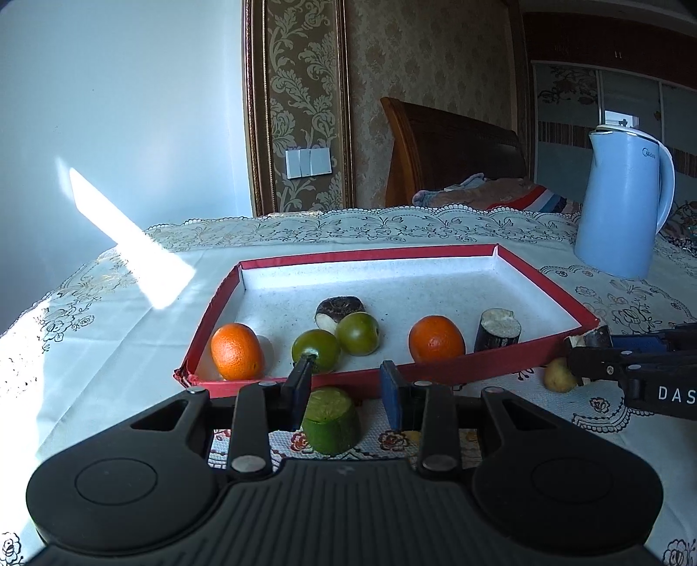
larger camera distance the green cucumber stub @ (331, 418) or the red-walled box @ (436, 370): the red-walled box
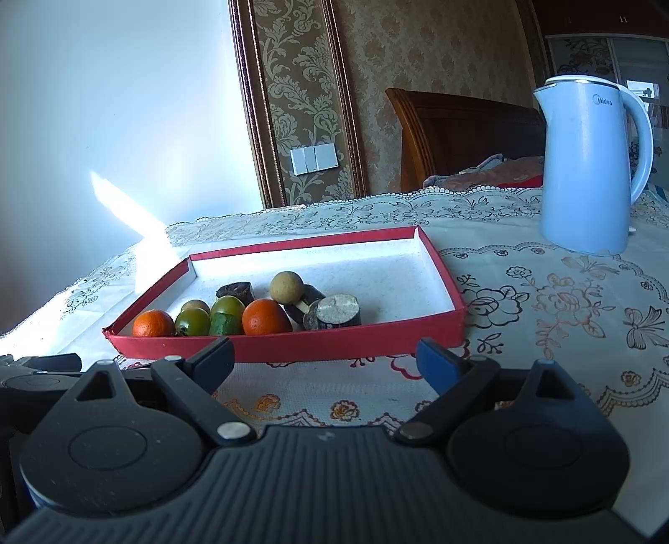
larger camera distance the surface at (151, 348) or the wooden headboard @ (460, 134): the wooden headboard @ (460, 134)
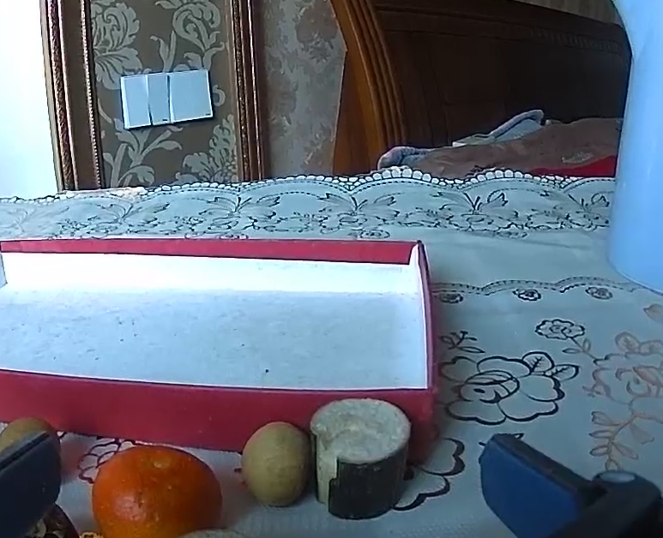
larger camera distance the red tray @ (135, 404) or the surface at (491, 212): the surface at (491, 212)
